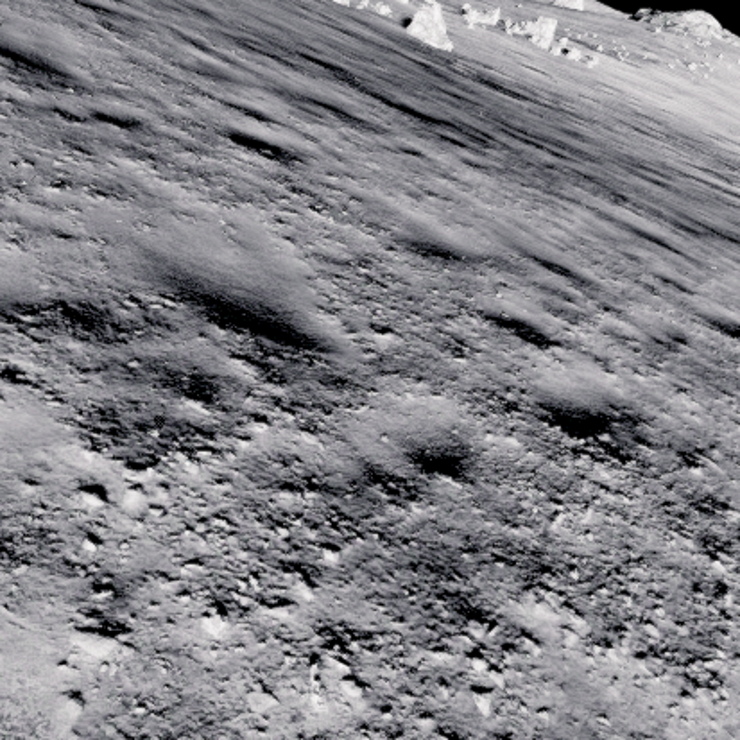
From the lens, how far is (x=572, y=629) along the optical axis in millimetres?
2588

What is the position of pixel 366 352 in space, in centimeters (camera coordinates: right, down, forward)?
(-3, -12, 360)

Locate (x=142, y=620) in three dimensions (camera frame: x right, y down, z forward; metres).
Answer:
(-0.75, 0.81, 1.89)

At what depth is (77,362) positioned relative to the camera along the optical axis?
2.60m

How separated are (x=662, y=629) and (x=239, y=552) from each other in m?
2.00

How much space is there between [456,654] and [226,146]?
15.8 feet

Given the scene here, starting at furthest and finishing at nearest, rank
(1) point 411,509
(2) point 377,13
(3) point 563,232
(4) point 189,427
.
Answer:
(2) point 377,13, (3) point 563,232, (1) point 411,509, (4) point 189,427

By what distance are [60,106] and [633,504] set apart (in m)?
5.26

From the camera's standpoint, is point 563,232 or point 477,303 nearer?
point 477,303

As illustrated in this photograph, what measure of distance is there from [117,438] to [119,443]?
0.10 ft

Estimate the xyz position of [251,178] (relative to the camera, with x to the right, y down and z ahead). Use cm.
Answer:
(-107, -173, 500)

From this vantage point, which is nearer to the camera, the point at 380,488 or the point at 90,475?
the point at 90,475

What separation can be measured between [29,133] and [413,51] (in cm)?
1583

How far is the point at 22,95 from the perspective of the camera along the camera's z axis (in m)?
4.50

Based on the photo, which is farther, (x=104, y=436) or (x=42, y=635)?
(x=104, y=436)

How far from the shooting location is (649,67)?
39285 mm

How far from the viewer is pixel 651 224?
10.2 meters

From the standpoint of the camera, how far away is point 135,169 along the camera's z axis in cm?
427

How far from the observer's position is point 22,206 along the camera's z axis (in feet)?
10.9

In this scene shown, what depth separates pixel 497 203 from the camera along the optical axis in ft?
24.4

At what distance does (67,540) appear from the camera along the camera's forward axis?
1.98 m

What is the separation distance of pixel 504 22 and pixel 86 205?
125 ft

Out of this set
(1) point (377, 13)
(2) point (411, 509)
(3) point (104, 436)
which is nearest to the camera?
(3) point (104, 436)
